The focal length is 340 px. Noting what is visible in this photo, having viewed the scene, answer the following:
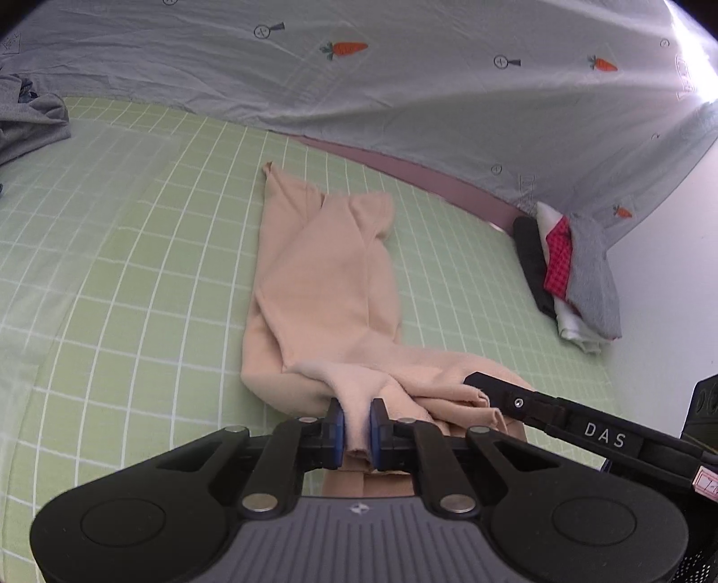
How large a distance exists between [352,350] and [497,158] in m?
0.604

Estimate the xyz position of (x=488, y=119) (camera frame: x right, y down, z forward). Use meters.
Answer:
(0.264, -0.420, 0.546)

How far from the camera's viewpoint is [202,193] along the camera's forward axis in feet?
1.179

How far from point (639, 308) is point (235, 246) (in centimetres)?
92.2

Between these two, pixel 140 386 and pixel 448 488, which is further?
pixel 140 386

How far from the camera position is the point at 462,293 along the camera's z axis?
1.680 feet

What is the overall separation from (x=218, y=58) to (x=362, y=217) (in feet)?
1.303

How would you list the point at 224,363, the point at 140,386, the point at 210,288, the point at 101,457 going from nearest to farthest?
the point at 101,457
the point at 140,386
the point at 224,363
the point at 210,288

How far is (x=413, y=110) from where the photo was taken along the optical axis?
525 mm

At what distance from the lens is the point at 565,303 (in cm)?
62.1

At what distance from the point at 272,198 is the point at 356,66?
11.74 inches

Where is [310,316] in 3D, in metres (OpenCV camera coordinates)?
(-0.046, -0.010, 0.320)

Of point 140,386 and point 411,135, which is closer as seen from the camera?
point 140,386

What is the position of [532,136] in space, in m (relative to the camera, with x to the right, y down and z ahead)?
(0.381, -0.416, 0.571)

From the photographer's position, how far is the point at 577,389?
565 mm

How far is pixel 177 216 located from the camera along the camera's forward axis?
323mm

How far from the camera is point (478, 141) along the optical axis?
1.963 feet

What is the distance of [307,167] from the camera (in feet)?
1.630

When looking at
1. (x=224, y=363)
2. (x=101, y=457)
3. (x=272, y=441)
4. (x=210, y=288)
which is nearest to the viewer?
(x=272, y=441)

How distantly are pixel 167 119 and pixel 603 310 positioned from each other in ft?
3.070

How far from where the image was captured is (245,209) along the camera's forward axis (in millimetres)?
379

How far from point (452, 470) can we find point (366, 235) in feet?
1.203

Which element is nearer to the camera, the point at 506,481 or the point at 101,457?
the point at 506,481
